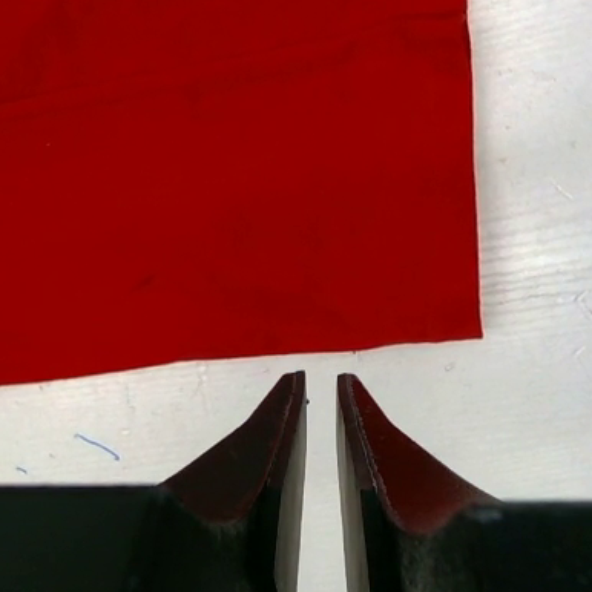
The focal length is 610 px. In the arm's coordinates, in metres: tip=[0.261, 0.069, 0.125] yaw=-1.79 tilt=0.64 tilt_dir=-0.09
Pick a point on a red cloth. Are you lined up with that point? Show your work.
Red cloth: pixel (114, 152)
Spot straight below the gripper: (348, 293)
Offset right in the picture ≈ -0.097 m
Offset up in the picture ≈ 0.059 m
Picture right, in the arm's axes = (cos(yaw), sin(yaw)) = (cos(-1.79), sin(-1.79)) = (-0.217, -0.976)
Picture up, in the arm's axes = (-sin(yaw), cos(yaw)) = (0.976, -0.217)
Move = offset right × picture right + offset up × picture up = -0.097 × (-0.217, -0.976) + 0.059 × (0.976, -0.217) = (0.079, 0.082) m
Goal = tip + move = (0.261, 0.069) + (0.079, 0.082) = (0.340, 0.151) m
Length of the move = √(0.079² + 0.082²) = 0.114 m
Lined up (within 0.02 m)? 0.114 ≥ 0.02, so no
